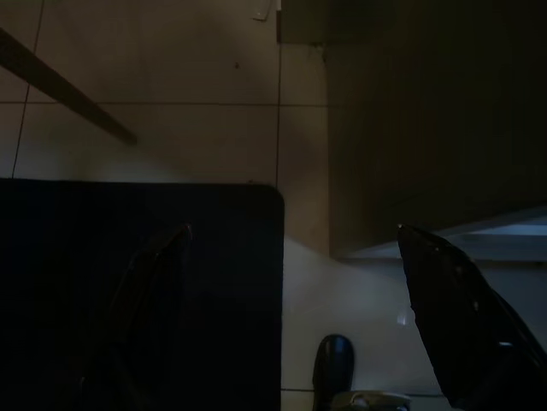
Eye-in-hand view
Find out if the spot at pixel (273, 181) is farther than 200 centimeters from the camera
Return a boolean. false
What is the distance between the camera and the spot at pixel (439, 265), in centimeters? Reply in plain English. From the viewpoint of this photo, the spot at pixel (439, 265) is 9 centimeters away.
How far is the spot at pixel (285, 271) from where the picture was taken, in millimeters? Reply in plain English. The spot at pixel (285, 271) has a depth from the camera of 688 millimeters.
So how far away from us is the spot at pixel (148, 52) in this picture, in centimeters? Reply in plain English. The distance from the camera to the spot at pixel (148, 52) is 84 centimeters.
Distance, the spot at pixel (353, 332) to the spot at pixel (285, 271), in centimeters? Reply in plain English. A string stretched from the spot at pixel (353, 332) to the spot at pixel (285, 271) would measure 18 centimeters.
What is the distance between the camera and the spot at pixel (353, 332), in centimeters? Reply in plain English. The spot at pixel (353, 332) is at a depth of 66 centimeters.
